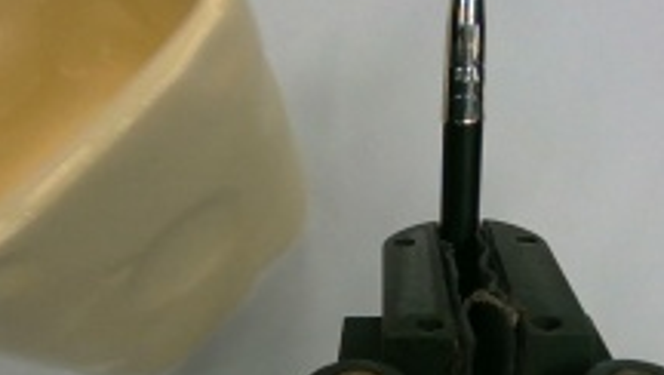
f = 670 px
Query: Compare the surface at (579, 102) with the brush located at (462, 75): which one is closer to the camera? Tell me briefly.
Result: Should be the brush located at (462, 75).
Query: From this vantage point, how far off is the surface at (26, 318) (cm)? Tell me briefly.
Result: The depth is 11.6 cm.
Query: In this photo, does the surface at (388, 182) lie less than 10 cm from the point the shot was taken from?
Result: no
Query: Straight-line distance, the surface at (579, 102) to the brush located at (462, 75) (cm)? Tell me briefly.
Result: That's roughly 13.9 cm.
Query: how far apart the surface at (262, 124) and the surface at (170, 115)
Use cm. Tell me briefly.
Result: My estimate is 2.9 cm.
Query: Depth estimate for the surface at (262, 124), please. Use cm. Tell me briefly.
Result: Close to 13.8 cm.
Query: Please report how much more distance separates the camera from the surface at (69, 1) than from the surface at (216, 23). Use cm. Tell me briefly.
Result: Depth difference is 7.5 cm.
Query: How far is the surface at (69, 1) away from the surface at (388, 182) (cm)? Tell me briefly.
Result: roughly 10.2 cm
